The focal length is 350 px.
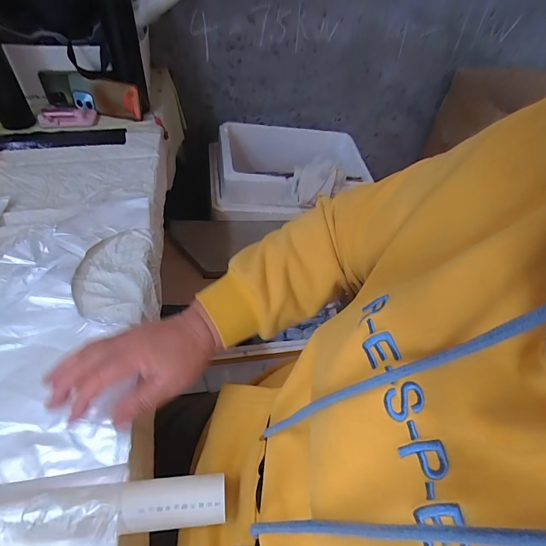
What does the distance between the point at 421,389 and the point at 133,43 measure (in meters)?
0.818

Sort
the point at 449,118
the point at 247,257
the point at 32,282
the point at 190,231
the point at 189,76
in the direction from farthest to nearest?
the point at 449,118, the point at 189,76, the point at 190,231, the point at 32,282, the point at 247,257

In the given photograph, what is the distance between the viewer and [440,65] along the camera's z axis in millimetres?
1049

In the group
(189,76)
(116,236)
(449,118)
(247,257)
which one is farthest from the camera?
(449,118)

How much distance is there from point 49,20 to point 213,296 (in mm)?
820

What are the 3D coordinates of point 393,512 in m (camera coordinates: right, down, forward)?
(0.061, 0.122, 0.180)

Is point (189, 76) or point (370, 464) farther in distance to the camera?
point (189, 76)

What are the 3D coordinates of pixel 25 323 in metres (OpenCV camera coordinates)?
(-0.300, 0.061, 0.428)

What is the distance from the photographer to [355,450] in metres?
0.211

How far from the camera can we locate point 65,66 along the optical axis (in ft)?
2.271

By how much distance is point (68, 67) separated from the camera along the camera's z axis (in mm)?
694

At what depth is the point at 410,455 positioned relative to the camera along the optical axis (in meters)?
0.190

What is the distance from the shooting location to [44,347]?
16.35 inches

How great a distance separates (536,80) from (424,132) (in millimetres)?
344

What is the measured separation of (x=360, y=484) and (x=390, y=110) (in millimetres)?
1183

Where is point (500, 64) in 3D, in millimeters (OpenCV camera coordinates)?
(682, -626, 1058)

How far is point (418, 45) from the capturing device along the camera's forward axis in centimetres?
100.1

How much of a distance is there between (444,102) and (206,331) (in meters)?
1.154

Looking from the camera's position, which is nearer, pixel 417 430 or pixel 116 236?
pixel 417 430

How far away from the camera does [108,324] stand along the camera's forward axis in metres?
0.439

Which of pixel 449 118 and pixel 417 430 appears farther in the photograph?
pixel 449 118

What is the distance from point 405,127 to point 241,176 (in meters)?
0.633

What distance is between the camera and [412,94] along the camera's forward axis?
1105 millimetres
